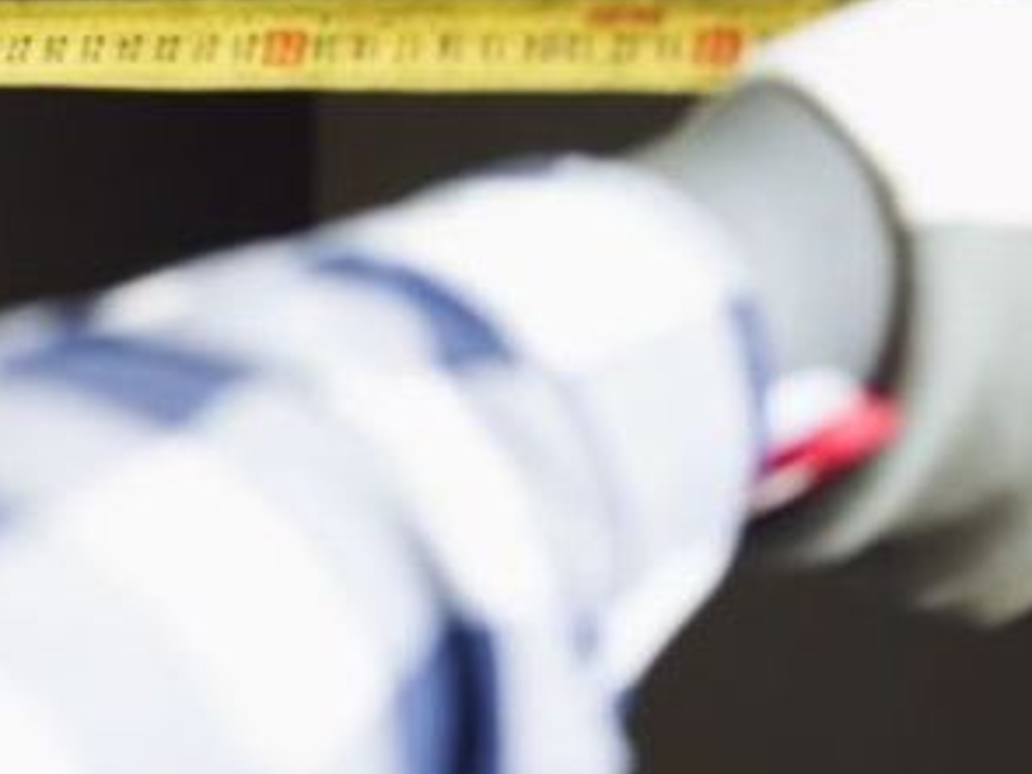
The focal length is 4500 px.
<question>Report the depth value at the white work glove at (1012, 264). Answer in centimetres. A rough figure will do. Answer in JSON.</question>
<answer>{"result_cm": 89}</answer>
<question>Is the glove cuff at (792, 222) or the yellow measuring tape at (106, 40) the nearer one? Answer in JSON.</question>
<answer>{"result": "glove cuff"}</answer>
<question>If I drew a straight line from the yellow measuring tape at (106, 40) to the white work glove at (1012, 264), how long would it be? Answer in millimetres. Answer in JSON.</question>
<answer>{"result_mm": 322}</answer>
